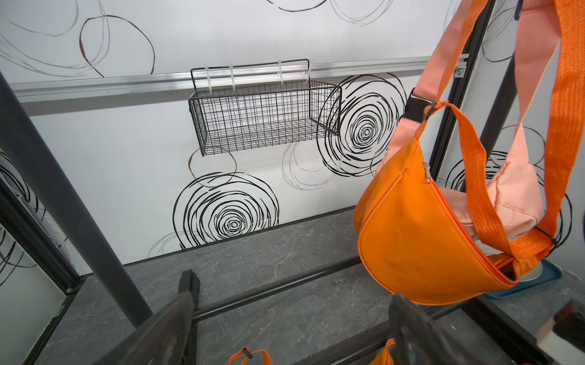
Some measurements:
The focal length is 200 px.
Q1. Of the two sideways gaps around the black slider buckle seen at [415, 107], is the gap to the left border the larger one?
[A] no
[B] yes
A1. B

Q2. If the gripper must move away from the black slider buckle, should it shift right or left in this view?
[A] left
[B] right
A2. A

